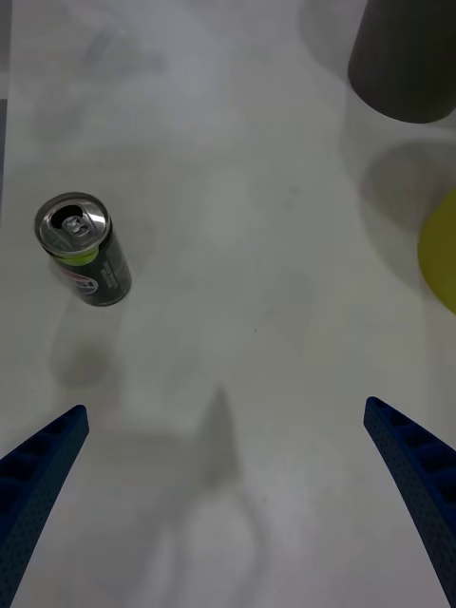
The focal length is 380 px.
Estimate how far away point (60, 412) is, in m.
0.305
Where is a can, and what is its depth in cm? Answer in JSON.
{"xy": [81, 237], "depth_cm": 25.4}
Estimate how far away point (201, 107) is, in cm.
44.0
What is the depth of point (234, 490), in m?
0.297
